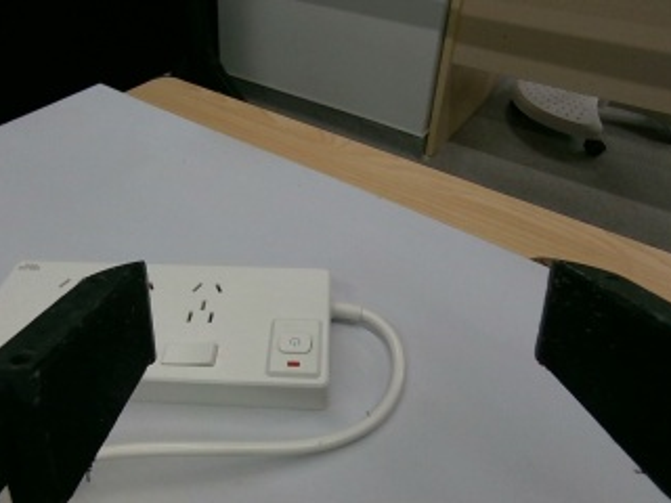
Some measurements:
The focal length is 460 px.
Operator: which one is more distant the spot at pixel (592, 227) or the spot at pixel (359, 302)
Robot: the spot at pixel (592, 227)
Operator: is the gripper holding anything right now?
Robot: no, nothing between its fingers
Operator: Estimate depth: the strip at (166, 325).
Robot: 0.261 meters
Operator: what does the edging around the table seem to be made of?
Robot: it looks like light wood or a wood-look laminate.
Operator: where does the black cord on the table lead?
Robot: the cord is white, not black
